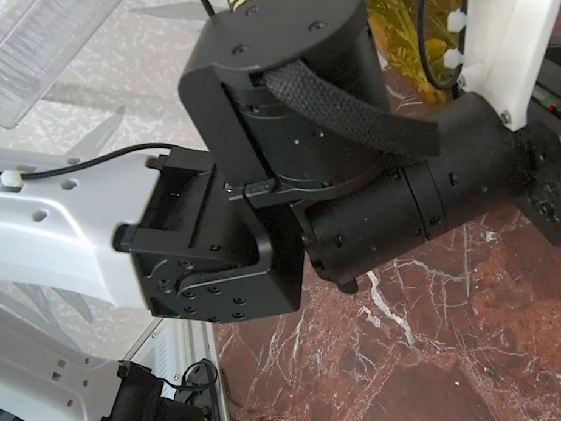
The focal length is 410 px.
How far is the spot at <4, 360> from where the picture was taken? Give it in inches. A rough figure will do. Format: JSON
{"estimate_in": 14}

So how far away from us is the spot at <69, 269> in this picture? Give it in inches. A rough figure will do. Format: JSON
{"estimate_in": 9}

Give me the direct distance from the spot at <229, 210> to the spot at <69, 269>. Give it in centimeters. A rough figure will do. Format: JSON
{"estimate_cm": 8}

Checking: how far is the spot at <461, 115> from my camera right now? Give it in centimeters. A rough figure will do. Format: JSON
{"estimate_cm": 18}

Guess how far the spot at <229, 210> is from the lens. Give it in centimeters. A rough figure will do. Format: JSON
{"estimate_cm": 21}

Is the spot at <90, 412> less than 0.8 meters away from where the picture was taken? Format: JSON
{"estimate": true}

